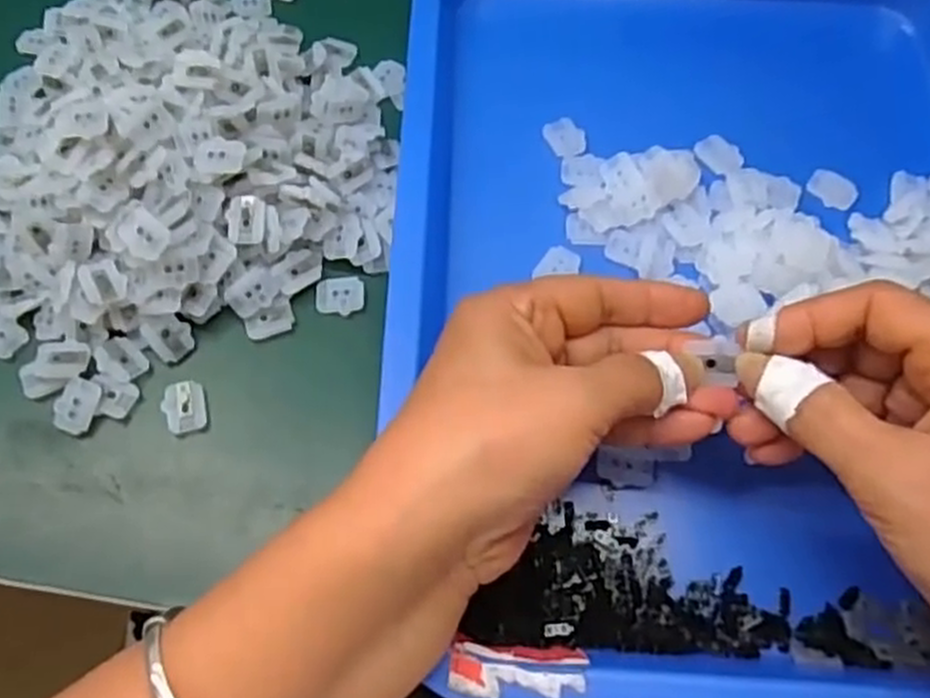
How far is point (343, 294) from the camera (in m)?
0.357
